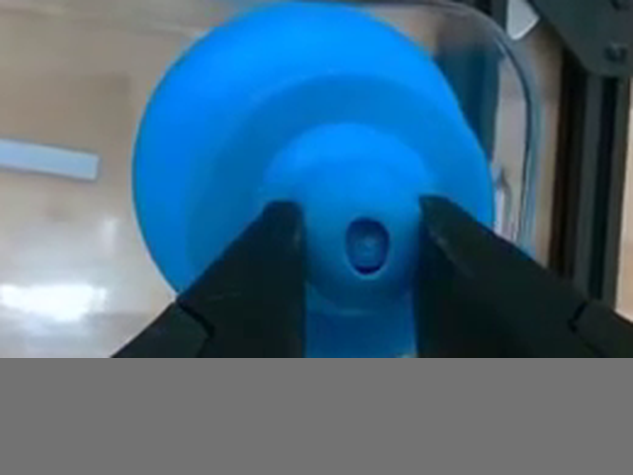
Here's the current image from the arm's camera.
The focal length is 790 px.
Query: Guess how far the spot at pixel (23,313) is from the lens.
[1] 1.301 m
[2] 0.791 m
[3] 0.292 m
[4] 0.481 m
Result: 3
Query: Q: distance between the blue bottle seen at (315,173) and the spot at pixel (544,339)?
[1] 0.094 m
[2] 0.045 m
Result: 2
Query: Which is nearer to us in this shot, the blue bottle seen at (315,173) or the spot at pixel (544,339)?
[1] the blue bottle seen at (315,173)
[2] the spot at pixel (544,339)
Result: 2
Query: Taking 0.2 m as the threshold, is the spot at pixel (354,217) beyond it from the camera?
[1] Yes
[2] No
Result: 2
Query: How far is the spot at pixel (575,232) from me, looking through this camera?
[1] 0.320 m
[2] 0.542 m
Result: 1
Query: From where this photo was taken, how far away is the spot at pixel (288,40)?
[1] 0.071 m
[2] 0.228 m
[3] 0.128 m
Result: 3
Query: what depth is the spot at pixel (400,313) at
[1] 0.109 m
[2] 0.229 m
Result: 1
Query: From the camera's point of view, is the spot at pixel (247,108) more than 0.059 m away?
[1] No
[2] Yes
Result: 2
